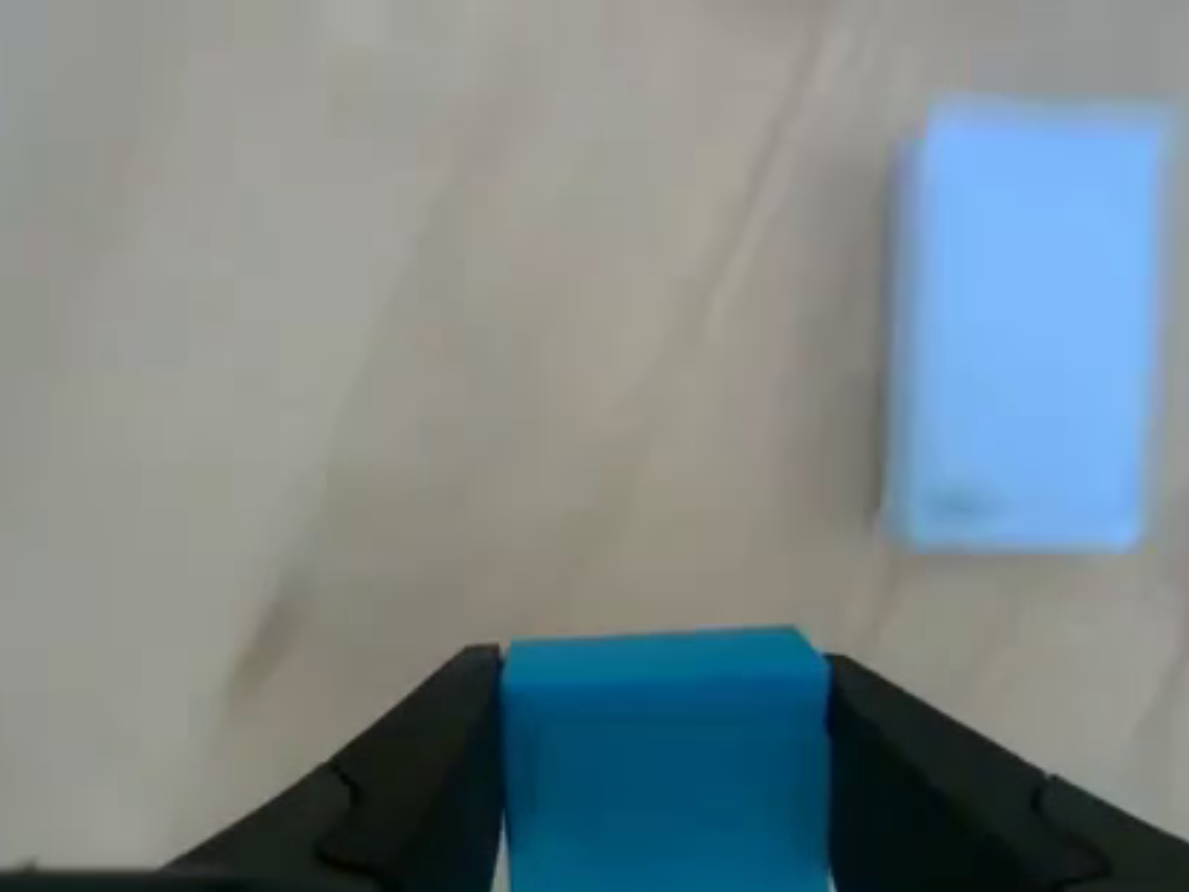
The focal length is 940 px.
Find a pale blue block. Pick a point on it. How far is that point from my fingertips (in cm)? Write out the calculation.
Where the fingertips would meet: at (652, 692), depth ≈ 11.0 cm
Pale blue block: at (1028, 177), depth ≈ 13.3 cm
Forward = object depth - fingertip depth = 13.3 - 11.0 = 2.3 cm
Right of the fingertips ≈ 5.6 cm
Down from the fingertips ≈ -6.9 cm
Total distance = √(forward² + right² + down²) = √(2.3² + 5.6² + (-6.9)²) = 9.2 cm
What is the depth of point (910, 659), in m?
0.152
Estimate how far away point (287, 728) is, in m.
0.152
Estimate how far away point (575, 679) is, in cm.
9.0
